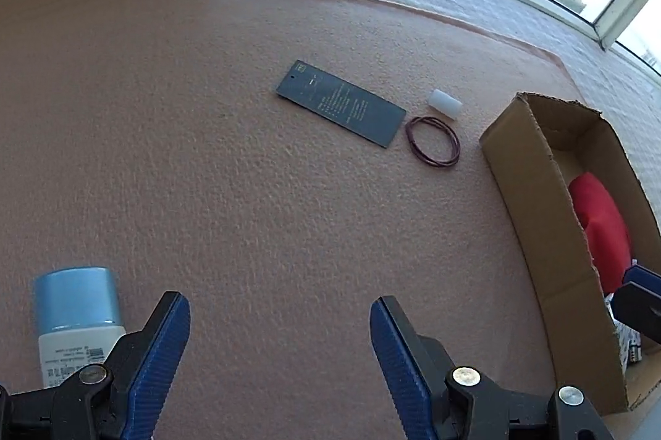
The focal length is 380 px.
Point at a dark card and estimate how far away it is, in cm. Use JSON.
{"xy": [340, 102], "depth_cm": 28.0}
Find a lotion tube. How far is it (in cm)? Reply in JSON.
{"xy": [78, 303], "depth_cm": 15.0}
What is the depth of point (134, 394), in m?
0.073
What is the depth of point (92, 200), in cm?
20.3
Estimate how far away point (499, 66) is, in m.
0.385
